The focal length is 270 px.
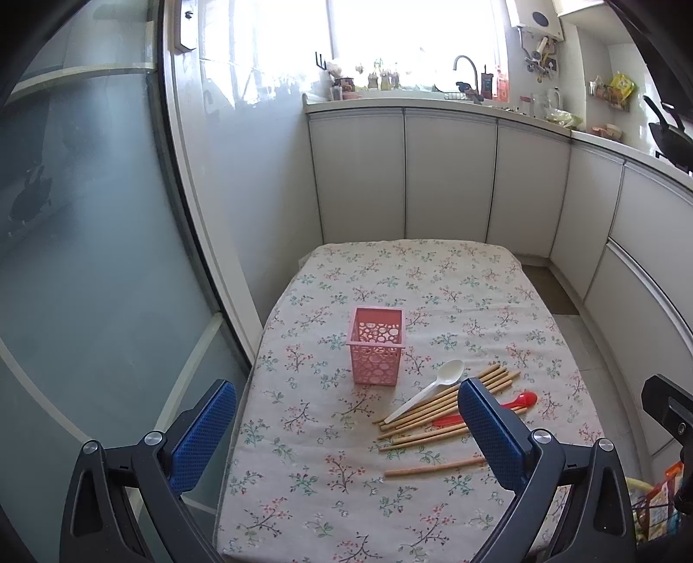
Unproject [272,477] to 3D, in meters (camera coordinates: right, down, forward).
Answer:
(-0.102, 0.232, 0.294)

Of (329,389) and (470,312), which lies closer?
(329,389)

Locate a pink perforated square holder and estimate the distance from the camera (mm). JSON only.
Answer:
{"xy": [375, 345], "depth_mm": 340}

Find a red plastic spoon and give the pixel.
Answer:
(511, 404)

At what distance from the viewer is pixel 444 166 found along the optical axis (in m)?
0.98

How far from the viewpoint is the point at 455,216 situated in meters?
1.11

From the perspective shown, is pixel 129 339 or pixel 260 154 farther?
pixel 260 154

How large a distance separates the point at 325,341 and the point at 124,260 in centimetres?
36.3

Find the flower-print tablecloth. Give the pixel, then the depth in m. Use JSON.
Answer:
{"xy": [433, 277], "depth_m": 0.629}

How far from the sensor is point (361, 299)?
585mm

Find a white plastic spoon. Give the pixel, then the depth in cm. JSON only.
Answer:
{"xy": [428, 389], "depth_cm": 37.4}

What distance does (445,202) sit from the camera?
3.542 feet

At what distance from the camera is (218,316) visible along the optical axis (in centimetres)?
36.7

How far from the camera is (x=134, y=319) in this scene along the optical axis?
21.6 centimetres

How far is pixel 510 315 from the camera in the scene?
0.50 metres

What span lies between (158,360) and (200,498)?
0.20m

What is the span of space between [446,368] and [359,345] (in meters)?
0.17

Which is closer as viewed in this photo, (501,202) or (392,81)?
(501,202)

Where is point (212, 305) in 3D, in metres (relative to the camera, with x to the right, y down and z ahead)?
(-0.201, 0.002, 0.360)

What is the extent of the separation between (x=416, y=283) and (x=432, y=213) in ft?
2.18

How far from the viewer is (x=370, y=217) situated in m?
1.19

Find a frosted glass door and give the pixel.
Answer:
[87,238]
